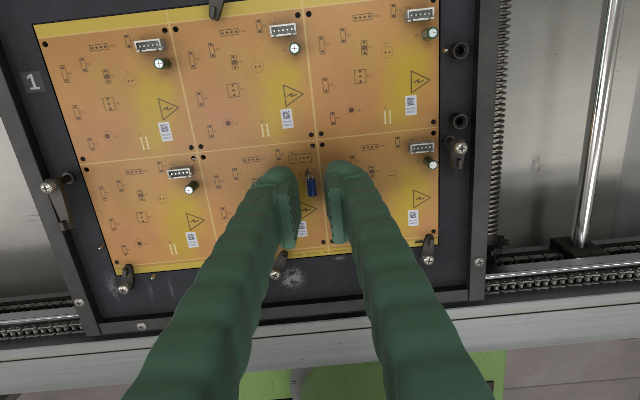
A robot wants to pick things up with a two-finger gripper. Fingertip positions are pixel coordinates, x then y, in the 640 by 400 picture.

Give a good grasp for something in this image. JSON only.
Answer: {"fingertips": [[118, 64], [187, 26]]}

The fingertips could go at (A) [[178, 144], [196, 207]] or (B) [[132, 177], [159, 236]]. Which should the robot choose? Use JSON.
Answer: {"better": "A", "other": "misses"}

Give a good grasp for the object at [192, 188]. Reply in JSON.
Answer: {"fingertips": [[158, 152], [207, 202]]}

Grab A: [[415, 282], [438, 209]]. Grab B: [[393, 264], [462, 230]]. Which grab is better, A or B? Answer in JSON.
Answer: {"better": "A", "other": "slips"}

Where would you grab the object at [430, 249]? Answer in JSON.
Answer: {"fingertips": [[427, 212], [427, 280]]}

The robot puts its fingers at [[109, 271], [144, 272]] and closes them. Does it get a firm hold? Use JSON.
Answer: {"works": true}

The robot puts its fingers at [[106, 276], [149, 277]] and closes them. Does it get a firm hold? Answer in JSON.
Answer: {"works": true}

